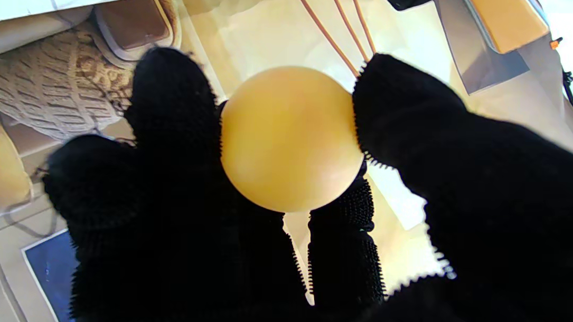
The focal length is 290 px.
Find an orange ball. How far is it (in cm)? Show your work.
Position in the image: (291, 157)
Endpoints: (274, 68), (302, 210)
Size in the image = sqrt((302 - 274)^2 + (210 - 68)^2) = 145 px
Real size: about 4.8 cm
Distance from the camera = focal length * real size / size in the image = 290 * 4.8 / 145 = 9.6 cm
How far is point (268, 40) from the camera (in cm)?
54.4
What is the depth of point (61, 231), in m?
0.398
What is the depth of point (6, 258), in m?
0.375
